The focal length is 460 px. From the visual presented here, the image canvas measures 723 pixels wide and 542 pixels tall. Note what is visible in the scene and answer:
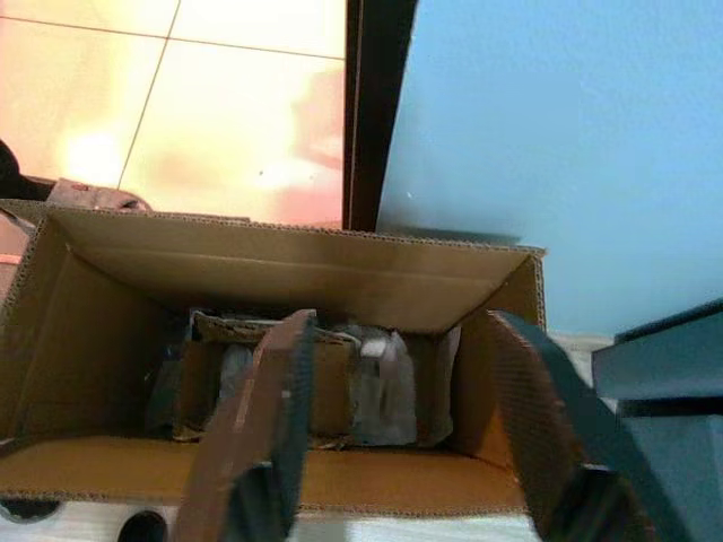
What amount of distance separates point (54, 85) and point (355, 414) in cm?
91.6

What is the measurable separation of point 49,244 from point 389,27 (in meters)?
0.325

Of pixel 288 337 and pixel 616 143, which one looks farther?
pixel 616 143

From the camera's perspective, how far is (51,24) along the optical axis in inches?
40.35

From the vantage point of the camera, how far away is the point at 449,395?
59.7 cm

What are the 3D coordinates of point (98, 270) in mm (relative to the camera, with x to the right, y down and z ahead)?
(-262, 6, 451)

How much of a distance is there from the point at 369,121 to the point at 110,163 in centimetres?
76.6

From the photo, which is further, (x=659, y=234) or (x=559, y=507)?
(x=659, y=234)

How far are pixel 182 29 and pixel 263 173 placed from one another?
0.451 metres

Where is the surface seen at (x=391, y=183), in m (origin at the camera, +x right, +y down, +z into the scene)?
(0.021, -0.061, 0.344)

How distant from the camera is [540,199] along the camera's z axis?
342 mm

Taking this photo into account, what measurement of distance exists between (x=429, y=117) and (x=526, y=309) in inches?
6.81

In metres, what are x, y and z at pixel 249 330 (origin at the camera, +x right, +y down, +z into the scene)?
(-0.148, 0.085, 0.592)

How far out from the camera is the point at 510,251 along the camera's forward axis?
34.8 cm

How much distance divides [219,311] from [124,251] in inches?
8.96

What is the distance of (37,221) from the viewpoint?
0.364 metres

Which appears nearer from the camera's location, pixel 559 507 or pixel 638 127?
pixel 559 507

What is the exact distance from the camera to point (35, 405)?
37.6cm

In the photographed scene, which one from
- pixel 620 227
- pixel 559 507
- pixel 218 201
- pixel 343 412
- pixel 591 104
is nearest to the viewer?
pixel 559 507

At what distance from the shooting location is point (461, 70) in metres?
0.235

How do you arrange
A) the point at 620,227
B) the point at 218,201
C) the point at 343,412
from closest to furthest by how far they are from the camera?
the point at 620,227 → the point at 343,412 → the point at 218,201

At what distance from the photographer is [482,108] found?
259 millimetres

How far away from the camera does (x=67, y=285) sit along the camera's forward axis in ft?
1.325
